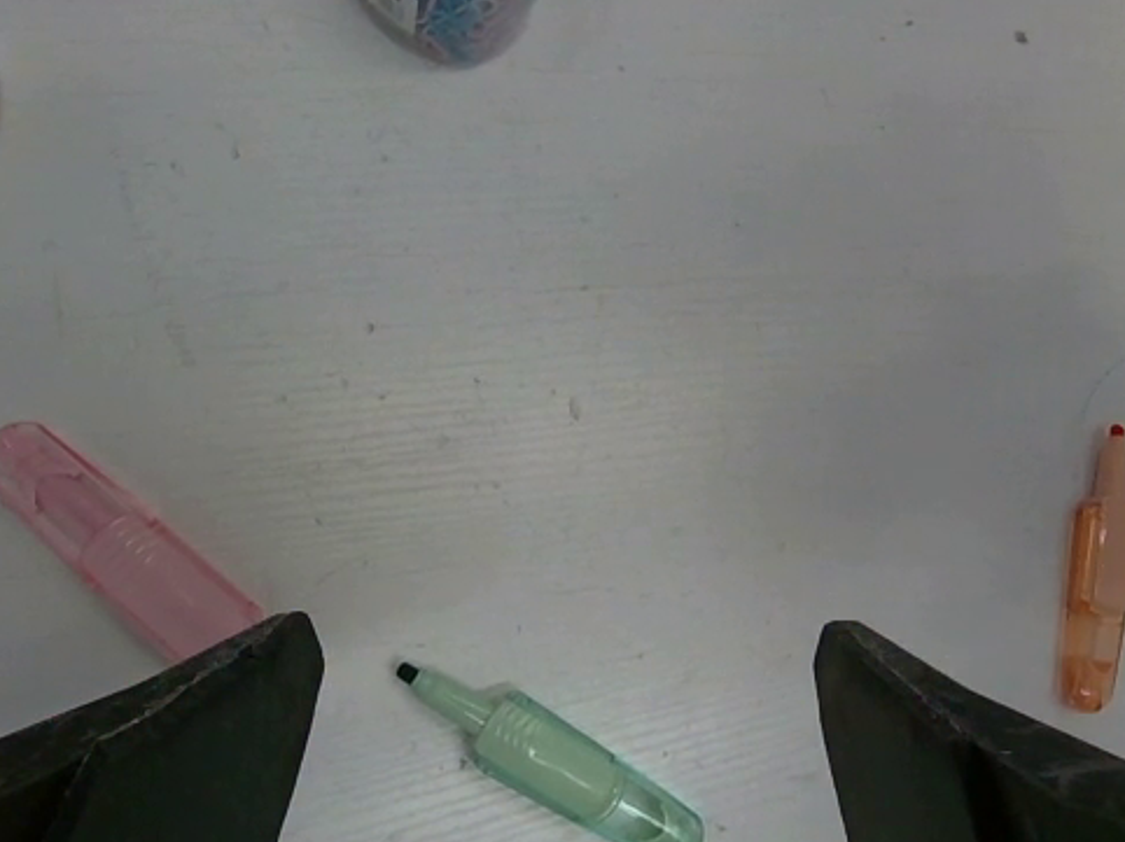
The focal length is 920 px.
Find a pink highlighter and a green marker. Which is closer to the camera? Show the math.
Pink highlighter: at (150, 574), depth ≈ 24.8 cm
Green marker: at (523, 742), depth ≈ 28.0 cm
Compare the depths: 24.8 < 28.0
Closer to the camera: pink highlighter
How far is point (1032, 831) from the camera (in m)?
0.076
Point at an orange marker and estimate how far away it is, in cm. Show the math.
Pixel: (1105, 537)
Opposite edges: (1087, 710), (1116, 425)
Apparent size = √((1116 - 1087)² + (710 - 425)²) = 286 px
Actual size ≈ 11.7 cm
Distance from the camera = focal length × actual size / apparent size = 920 × 11.7 / 286 = 37.6 cm
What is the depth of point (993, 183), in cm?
36.4
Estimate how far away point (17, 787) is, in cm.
7.9
